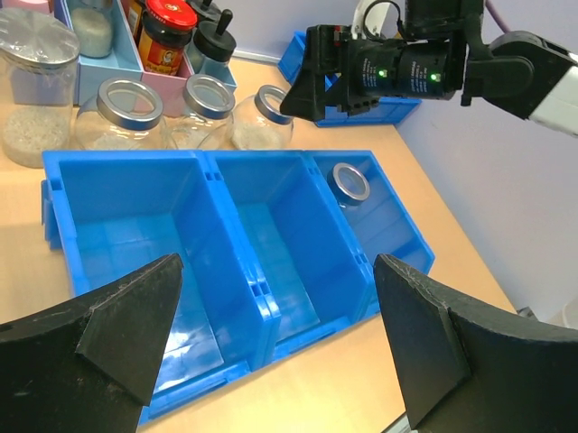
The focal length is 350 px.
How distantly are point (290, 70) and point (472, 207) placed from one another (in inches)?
20.93

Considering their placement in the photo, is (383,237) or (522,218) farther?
(522,218)

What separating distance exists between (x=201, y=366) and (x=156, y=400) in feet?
0.275

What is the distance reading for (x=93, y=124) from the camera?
15.12 inches

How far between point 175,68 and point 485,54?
0.402 meters

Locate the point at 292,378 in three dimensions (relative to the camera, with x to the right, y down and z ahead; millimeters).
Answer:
(1, 190, 428)

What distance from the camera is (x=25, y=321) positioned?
7.9cm

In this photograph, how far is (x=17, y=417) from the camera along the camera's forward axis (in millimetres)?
65

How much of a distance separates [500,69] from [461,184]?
1.952 ft

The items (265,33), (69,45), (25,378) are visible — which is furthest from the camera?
(265,33)

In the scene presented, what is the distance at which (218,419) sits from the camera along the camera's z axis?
0.363m

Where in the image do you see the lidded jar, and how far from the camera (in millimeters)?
(34, 77), 309 millimeters

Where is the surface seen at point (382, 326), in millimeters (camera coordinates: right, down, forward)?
(141, 162, 547)

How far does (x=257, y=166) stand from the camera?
452mm

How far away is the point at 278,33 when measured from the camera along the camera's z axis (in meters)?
0.750

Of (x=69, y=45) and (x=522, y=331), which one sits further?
(x=69, y=45)

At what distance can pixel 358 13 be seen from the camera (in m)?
0.385

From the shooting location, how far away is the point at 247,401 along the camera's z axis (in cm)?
38.7
